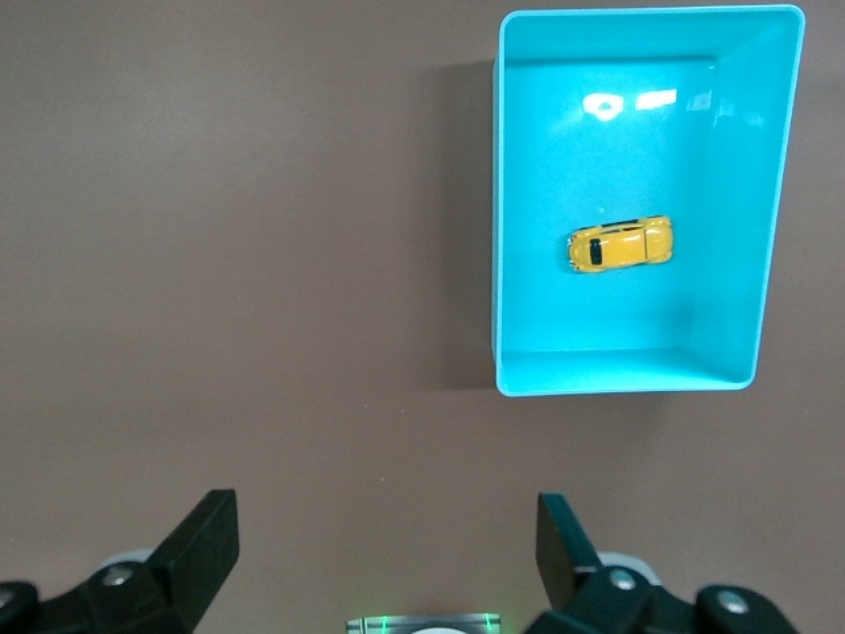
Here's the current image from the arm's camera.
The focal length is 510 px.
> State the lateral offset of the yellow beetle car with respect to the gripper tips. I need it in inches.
Something like 8 inches to the right.
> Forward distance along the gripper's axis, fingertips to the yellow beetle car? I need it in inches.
About 14 inches.
